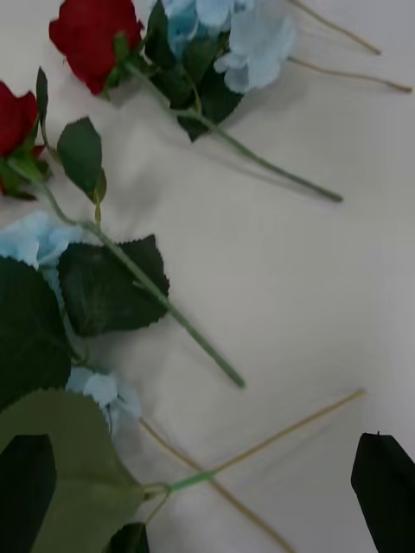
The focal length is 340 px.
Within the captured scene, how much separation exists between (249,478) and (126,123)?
329mm

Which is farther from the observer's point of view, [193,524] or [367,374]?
[367,374]

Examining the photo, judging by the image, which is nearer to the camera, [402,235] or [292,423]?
[292,423]

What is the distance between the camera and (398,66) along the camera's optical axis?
0.418m

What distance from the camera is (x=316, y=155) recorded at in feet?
1.156

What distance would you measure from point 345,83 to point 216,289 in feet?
0.996

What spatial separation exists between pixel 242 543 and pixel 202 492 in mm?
43

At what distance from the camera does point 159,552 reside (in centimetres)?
22.4

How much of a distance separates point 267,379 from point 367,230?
0.180m

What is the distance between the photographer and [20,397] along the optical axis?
0.171 metres

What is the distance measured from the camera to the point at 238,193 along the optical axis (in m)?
0.323

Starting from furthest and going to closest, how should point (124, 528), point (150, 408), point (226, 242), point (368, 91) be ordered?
point (368, 91)
point (226, 242)
point (150, 408)
point (124, 528)

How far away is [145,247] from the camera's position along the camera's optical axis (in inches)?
11.29

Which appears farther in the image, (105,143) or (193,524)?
(105,143)

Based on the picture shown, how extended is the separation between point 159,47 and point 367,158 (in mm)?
238

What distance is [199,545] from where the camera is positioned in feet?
0.750

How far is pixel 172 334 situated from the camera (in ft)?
0.891

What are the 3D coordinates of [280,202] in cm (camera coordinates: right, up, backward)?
(7.2, 7.2, -32.7)

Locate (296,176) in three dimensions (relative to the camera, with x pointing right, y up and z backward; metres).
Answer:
(0.090, 0.100, -0.338)

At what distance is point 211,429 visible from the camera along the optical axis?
9.97 inches

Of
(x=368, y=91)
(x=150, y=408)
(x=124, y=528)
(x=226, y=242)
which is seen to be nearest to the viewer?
(x=124, y=528)

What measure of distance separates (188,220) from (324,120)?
0.659 ft

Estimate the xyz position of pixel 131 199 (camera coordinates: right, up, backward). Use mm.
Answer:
(-66, 70, -305)
